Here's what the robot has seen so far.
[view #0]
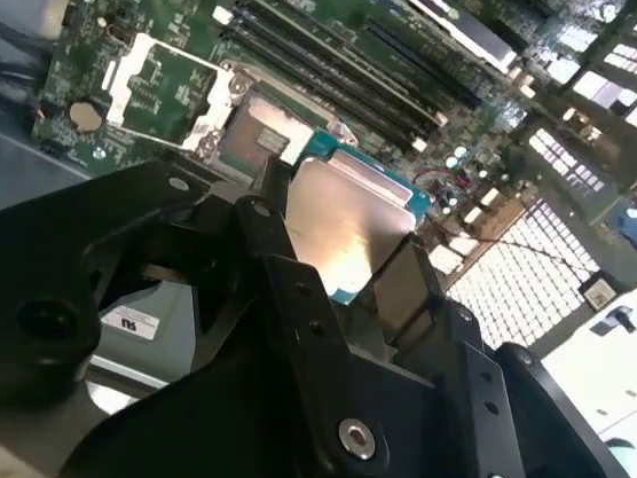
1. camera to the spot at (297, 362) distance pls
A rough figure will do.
3 inches.
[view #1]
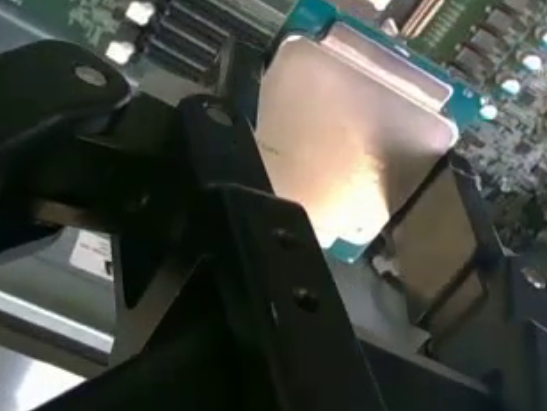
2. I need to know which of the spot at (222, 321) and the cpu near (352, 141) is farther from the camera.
The cpu near (352, 141).
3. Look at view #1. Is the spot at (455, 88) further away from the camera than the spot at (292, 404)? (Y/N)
Y.
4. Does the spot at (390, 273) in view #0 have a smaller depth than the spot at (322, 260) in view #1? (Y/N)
N.
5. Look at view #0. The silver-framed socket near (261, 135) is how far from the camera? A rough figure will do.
12 inches.
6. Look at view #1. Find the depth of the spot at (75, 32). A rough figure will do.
12 inches.
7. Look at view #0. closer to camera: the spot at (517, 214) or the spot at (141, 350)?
The spot at (141, 350).
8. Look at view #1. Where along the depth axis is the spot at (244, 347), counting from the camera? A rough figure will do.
3 inches.
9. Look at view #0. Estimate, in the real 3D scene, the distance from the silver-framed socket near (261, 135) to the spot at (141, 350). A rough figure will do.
6 inches.
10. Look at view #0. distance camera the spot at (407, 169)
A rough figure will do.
13 inches.
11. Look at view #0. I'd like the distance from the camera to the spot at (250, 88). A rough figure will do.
12 inches.
